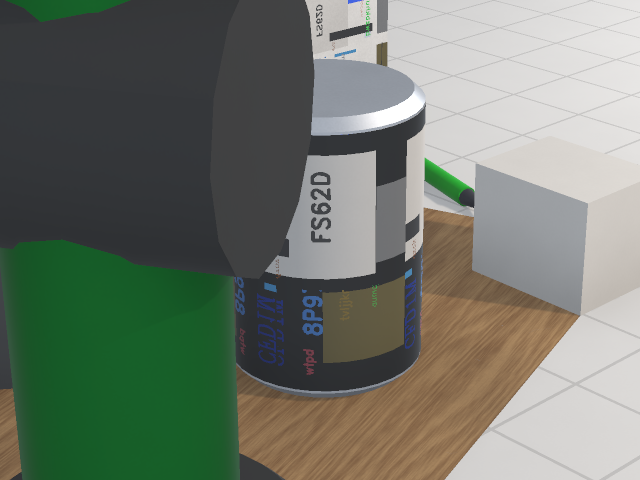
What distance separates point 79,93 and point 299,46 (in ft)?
0.23

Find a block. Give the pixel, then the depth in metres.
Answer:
[559,223], 0.623 metres

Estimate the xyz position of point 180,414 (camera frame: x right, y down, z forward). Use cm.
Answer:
(-3.6, 4.4, 39.2)

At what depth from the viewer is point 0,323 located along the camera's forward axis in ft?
1.86

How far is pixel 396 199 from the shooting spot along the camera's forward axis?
54.4cm

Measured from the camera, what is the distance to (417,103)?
545 millimetres

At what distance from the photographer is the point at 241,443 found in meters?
0.54

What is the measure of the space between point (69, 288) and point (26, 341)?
2.4 cm

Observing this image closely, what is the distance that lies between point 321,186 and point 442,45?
46.1 cm

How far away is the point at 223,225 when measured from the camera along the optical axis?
0.35m

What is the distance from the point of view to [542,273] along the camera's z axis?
63.8cm

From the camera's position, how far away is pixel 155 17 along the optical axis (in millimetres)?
343

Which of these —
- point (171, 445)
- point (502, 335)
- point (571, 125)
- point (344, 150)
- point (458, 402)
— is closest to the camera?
point (171, 445)

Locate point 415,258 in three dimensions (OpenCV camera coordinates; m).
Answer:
(0.035, 0.007, 0.566)

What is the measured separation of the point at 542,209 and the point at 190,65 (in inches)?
12.37

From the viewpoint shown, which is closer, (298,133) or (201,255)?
(201,255)

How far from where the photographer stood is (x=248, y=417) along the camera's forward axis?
55.8cm

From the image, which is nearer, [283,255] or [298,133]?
[298,133]
